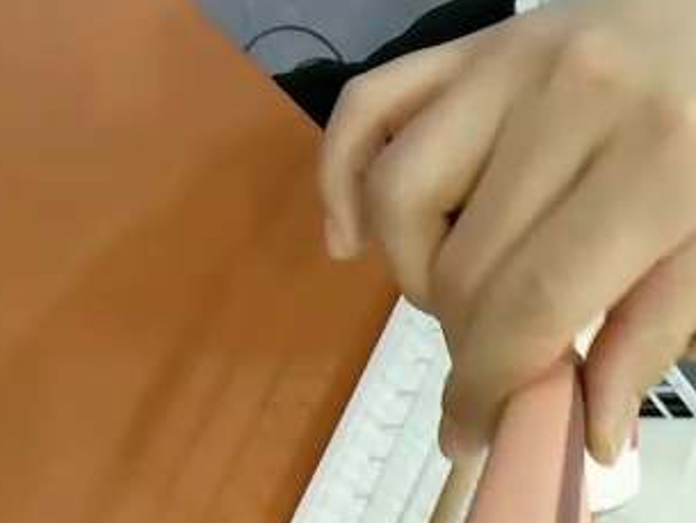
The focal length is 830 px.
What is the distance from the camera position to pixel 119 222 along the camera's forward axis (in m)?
0.456

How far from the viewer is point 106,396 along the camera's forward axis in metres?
0.441

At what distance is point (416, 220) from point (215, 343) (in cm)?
31.6

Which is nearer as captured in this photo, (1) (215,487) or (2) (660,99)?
(2) (660,99)

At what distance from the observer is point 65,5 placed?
0.442 m

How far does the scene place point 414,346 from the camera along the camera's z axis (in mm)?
579

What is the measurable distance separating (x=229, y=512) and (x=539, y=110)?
373 millimetres

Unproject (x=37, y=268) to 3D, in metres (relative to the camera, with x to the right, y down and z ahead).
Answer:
(-0.166, 0.002, 0.424)

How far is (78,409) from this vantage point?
16.96 inches

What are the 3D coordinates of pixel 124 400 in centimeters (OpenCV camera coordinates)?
(-12.6, 7.5, 44.8)

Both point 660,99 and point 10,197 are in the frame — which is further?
point 10,197

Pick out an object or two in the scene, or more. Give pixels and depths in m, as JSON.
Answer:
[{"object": "rack", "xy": [366, 519], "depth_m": 0.540}]

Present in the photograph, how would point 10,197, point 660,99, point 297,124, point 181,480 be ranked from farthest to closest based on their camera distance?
point 297,124 > point 181,480 > point 10,197 > point 660,99

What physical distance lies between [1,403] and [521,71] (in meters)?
0.331

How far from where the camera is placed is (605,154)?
6.81 inches

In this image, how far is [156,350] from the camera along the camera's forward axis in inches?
18.27

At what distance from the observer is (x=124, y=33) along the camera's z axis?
0.464 m

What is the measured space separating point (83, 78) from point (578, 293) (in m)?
0.360
